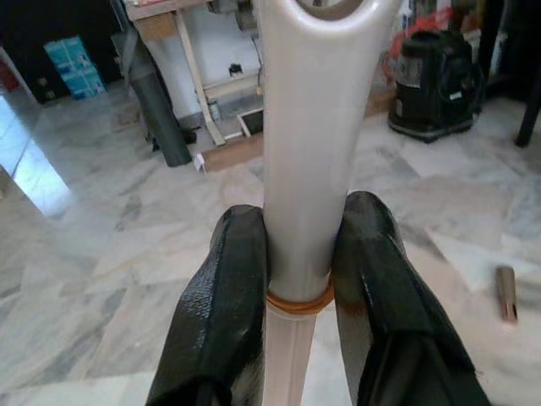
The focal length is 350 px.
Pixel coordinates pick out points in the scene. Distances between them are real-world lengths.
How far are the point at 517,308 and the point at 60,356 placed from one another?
1223mm

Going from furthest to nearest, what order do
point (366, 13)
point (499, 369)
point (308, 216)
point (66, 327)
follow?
point (66, 327) → point (499, 369) → point (308, 216) → point (366, 13)

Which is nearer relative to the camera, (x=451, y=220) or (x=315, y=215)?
(x=315, y=215)

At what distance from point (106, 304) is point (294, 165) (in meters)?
1.205

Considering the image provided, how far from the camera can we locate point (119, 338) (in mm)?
989

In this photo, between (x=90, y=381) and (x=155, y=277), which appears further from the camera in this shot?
(x=155, y=277)

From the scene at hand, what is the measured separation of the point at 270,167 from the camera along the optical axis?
3.01 inches

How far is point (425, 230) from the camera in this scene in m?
1.088

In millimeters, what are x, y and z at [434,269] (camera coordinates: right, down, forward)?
(456, 189, 970)

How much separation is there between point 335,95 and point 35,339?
51.08 inches

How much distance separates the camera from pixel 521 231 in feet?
3.323

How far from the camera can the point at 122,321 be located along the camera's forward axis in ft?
3.399

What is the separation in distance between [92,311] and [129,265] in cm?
19.3

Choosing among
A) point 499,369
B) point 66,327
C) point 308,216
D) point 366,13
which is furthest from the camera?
point 66,327

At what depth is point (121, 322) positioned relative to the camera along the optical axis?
103.5 centimetres

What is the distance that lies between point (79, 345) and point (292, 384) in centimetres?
108.4

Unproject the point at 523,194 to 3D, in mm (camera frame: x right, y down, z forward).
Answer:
(821, -26, 1127)

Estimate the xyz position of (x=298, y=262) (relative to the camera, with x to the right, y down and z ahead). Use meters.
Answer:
(0.007, 0.015, 0.088)

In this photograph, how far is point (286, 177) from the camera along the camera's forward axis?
0.244 ft

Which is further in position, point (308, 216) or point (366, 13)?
point (308, 216)

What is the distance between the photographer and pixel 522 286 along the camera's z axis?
0.884 metres

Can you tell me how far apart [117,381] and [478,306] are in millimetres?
936

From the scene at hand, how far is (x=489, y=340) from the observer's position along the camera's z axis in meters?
0.807
